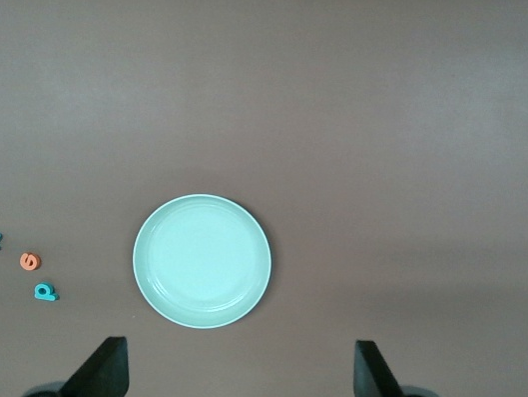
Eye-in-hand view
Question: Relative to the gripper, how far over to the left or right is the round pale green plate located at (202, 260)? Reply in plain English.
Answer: Should be 8.6 cm left.

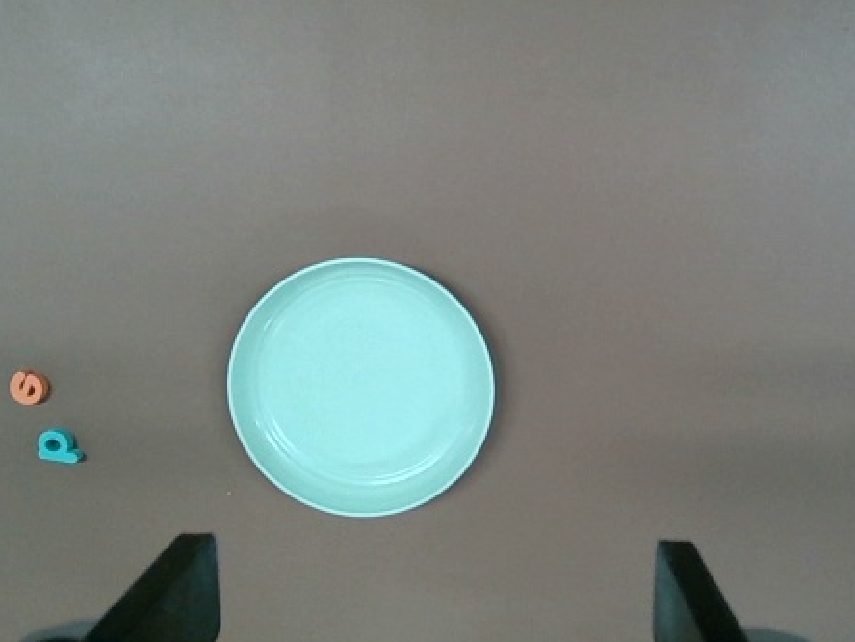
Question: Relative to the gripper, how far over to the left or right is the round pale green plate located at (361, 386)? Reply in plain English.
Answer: Should be 8.6 cm left.

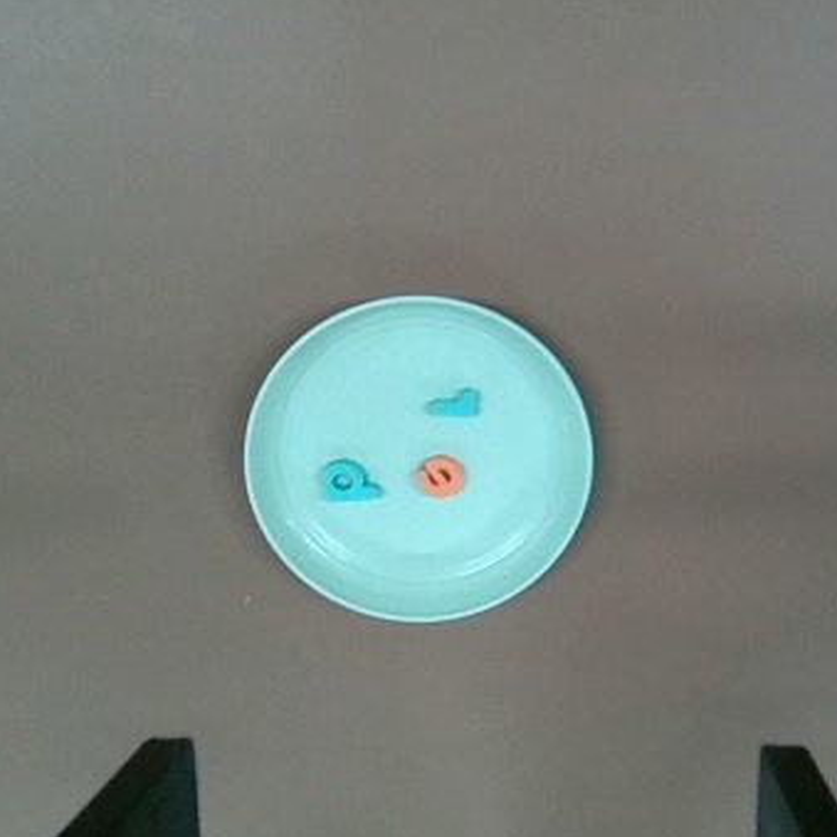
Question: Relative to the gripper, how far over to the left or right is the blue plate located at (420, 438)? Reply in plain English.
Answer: Should be 6.1 cm left.

